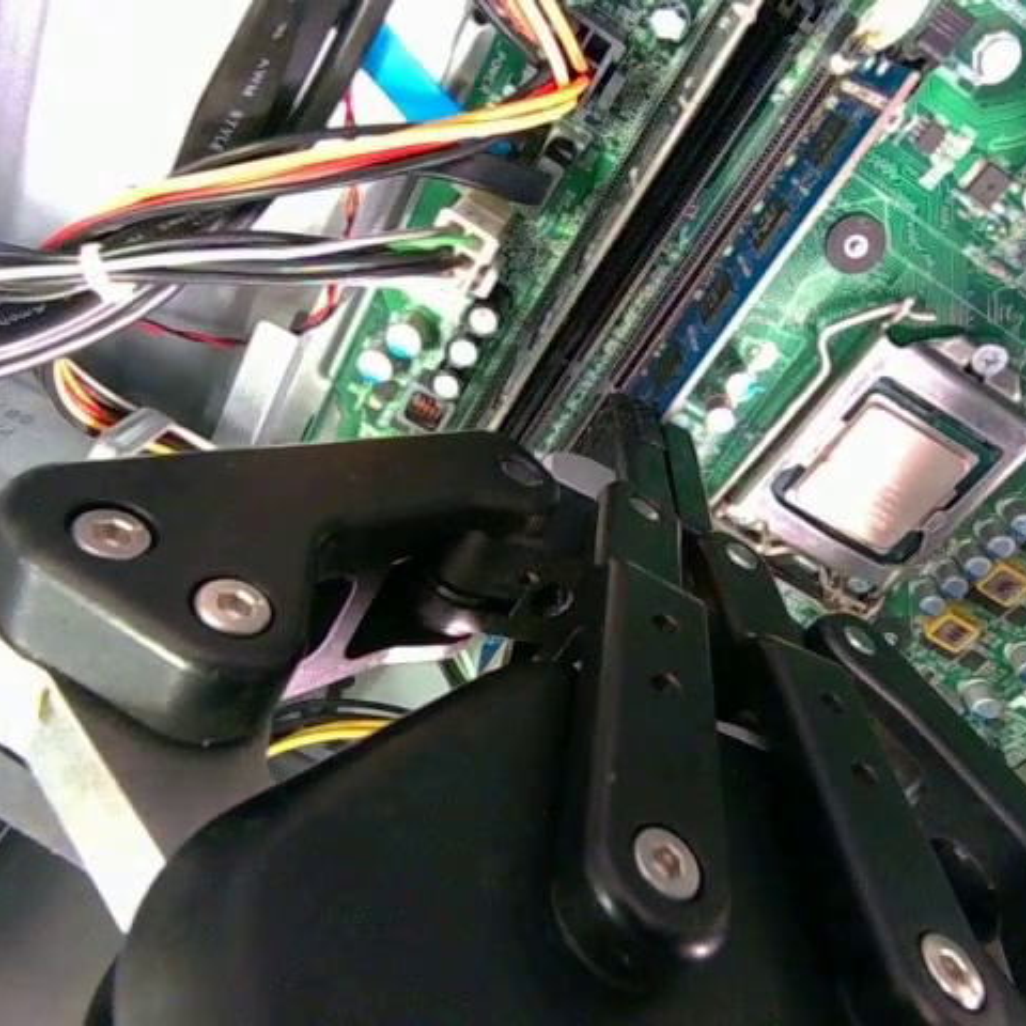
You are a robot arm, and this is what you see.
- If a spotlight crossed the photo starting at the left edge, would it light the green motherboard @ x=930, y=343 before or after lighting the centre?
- After
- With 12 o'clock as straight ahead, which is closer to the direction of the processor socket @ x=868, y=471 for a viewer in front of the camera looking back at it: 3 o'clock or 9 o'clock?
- 9 o'clock
